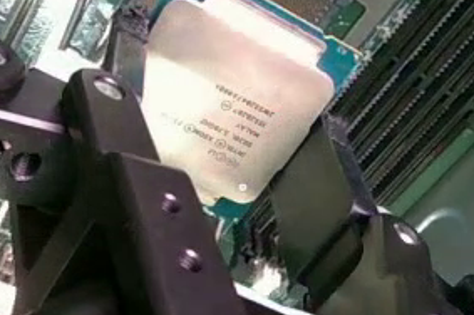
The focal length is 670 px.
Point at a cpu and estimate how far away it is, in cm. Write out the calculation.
Position in the image: (235, 81)
Edge pixels: (146, 45), (303, 139)
Size in pixels = sqrt((303 - 146)**2 + (139 - 45)**2) = 183 px
Actual size ~ 4.3 cm
Depth = focal length * actual size / size in pixels = 670 * 4.3 / 183 = 15.7 cm
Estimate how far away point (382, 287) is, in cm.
10.5
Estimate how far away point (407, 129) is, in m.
0.199
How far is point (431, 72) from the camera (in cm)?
18.9
